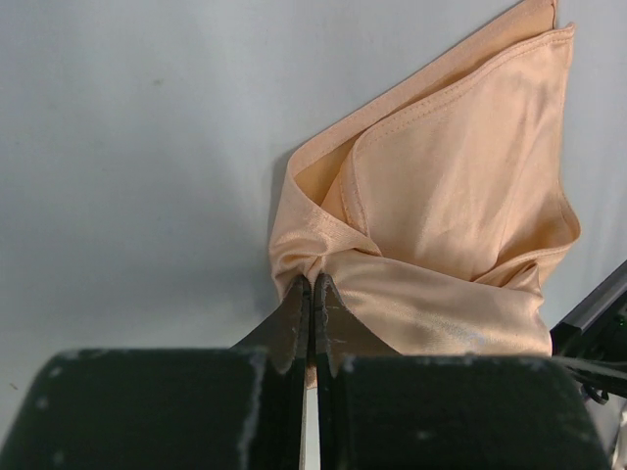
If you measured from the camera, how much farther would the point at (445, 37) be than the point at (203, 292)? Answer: 1.5 inches
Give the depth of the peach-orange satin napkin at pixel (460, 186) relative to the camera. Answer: 7.8 inches
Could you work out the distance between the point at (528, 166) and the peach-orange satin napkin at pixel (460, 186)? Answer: 2.9 inches
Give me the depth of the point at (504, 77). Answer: 7.7 inches
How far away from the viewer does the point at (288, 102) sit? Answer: 5.0 inches
